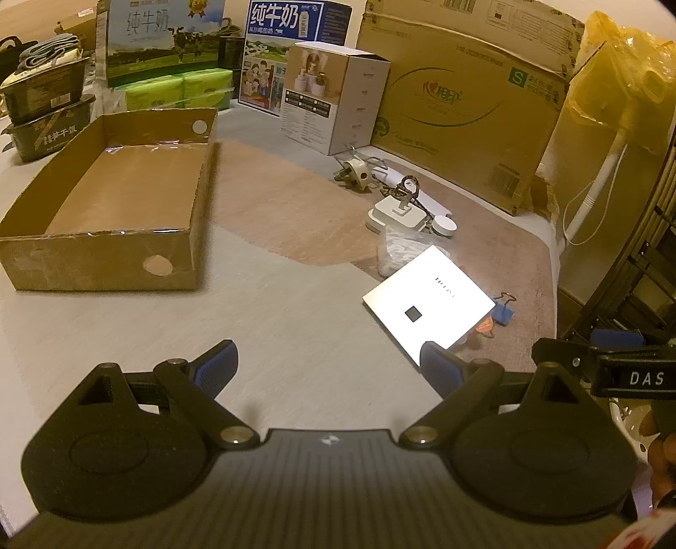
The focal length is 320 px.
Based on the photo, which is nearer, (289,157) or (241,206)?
(241,206)

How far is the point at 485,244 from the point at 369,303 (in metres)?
0.23

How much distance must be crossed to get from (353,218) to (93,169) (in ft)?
1.32

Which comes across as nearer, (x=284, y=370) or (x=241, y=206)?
(x=284, y=370)

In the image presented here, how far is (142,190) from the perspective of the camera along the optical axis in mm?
348

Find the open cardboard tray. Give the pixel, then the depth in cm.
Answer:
[110, 220], 29.6 cm

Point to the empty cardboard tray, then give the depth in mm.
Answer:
(106, 264), 212 mm

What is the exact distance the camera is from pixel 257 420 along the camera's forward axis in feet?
0.62

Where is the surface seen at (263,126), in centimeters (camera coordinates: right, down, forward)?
(-13.2, -28.3, 57.9)

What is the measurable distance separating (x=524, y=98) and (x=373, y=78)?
0.26m

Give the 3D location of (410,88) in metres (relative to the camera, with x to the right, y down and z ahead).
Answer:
(0.148, -0.327, 0.496)

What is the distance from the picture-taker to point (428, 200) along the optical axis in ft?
1.48

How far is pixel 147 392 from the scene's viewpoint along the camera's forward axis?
79mm

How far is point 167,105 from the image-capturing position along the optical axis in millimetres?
500

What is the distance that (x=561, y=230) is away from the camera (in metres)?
0.83

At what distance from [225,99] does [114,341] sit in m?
0.61

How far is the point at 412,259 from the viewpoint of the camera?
0.952 feet

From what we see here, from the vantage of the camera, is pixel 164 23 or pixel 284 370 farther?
pixel 164 23

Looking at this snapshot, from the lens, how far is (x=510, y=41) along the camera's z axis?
0.35 m
